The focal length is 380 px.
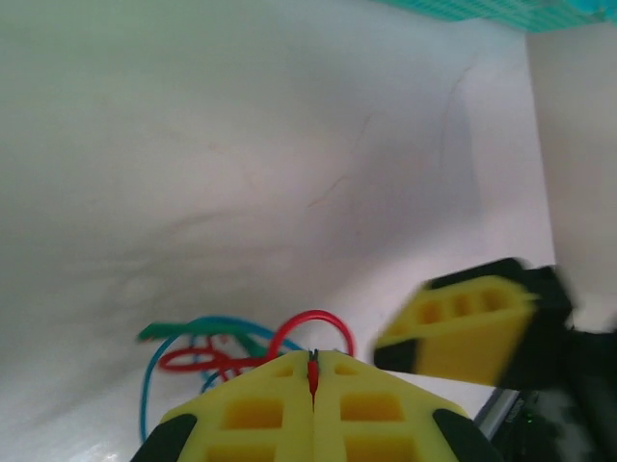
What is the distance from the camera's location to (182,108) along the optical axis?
0.520 feet

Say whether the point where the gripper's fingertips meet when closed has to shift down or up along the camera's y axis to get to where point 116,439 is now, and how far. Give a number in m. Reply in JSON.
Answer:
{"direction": "down", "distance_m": 0.039}

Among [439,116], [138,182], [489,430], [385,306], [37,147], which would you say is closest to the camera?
[37,147]

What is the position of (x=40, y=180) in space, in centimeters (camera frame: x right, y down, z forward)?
(-8.7, -1.6, 12.2)

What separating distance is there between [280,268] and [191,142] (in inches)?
2.86

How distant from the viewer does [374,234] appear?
24.7 centimetres

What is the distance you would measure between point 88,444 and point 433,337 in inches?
5.02

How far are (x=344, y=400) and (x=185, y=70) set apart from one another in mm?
147

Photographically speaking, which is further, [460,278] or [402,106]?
[402,106]

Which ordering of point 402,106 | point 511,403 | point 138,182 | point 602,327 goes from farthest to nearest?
point 602,327 → point 511,403 → point 402,106 → point 138,182

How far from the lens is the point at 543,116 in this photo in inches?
22.90

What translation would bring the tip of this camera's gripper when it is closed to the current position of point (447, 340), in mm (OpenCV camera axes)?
(52, 7, 52)

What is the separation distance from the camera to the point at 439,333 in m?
0.143

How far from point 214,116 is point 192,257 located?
6.3 cm

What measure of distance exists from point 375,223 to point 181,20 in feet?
0.514

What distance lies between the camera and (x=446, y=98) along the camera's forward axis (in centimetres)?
33.4

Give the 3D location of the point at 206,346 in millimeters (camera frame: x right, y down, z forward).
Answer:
(-43, 49, 159)

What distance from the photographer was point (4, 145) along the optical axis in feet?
0.381

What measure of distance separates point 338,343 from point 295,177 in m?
0.097

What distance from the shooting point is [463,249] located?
0.337 meters

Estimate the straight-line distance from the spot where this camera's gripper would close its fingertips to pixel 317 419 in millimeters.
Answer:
32

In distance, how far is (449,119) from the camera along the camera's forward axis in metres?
0.334

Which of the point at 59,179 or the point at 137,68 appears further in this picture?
the point at 137,68

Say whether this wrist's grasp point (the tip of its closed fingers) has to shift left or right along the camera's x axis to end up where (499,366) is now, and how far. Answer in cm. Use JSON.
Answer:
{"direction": "right", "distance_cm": 7.8}

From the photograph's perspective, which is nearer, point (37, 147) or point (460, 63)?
point (37, 147)

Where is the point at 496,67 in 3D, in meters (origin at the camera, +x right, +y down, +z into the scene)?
(0.213, -0.186, 0.428)

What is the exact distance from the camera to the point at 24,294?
117 mm
